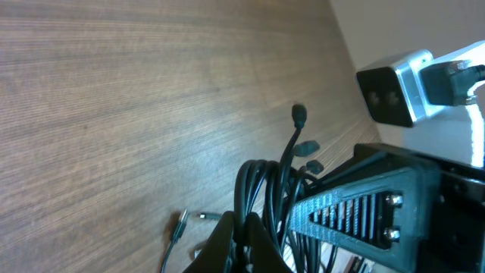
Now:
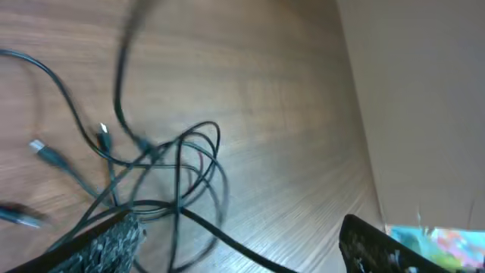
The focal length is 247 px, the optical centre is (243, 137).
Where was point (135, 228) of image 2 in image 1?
on the gripper
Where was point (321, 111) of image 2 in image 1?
[309, 79]
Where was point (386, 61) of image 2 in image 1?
[377, 13]
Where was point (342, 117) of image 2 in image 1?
[336, 82]
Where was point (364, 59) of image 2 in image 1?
[353, 16]
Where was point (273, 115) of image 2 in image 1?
[248, 91]
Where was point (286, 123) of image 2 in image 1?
[265, 97]
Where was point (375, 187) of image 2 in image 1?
hidden
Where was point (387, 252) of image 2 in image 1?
on the gripper
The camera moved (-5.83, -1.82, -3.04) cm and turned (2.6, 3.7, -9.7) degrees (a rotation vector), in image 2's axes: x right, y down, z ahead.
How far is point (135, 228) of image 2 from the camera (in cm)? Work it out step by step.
Match in image 1: it moves with the camera, so can't triangulate
Depth: about 9.3 cm
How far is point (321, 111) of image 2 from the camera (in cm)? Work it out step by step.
Match in image 1: (309, 79)
Lens distortion: small
With the camera's turn undone = (309, 79) rotated by (-2.6, -3.7, 9.7) degrees = (299, 102)
Shift in x = 299 - 321 = -22 px
Pixels from centre = 299 - 243 = 56 px
Depth = (focal length * move right - pixels from centre * move ahead) / shift = (247 * (-5.83) - 56 * (-3.04)) / (-22) = (-1440.01 - (-170.24)) / (-22) = -1269.77 / (-22) = 57.7 cm
